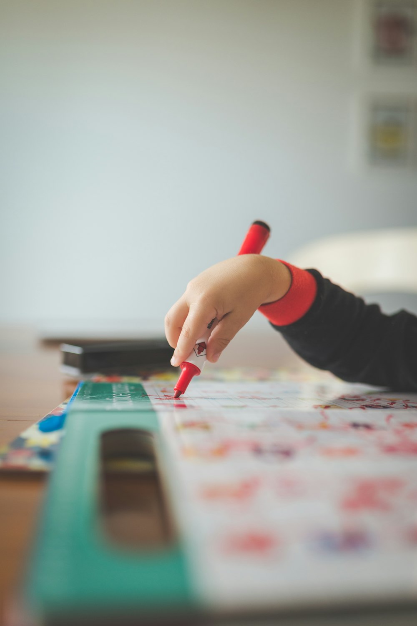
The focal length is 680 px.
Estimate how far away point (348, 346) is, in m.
0.571
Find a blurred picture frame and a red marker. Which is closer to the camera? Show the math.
Blurred picture frame: at (391, 131), depth: about 158.7 cm
Red marker: at (200, 346), depth: about 48.4 cm
Compare the depths: 48.4 < 158.7
Answer: red marker
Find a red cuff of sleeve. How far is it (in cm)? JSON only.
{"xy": [292, 298], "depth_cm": 55.2}
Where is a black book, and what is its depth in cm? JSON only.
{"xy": [114, 356], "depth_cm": 59.5}
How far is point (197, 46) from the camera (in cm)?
152.9
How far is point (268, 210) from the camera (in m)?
1.601
